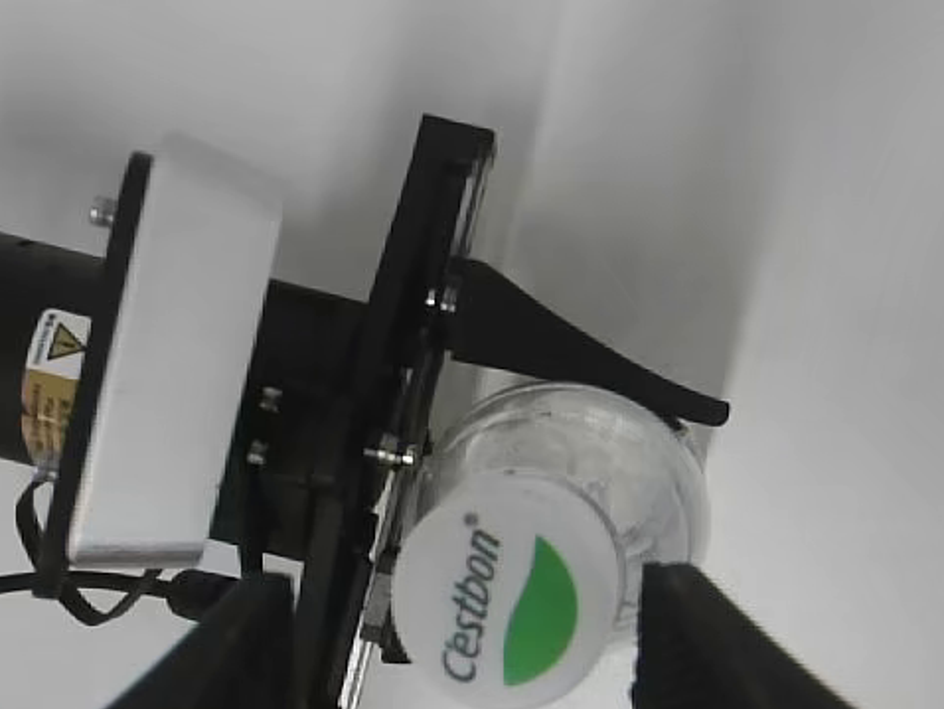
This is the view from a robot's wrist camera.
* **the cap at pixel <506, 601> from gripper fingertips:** 1 centimeter
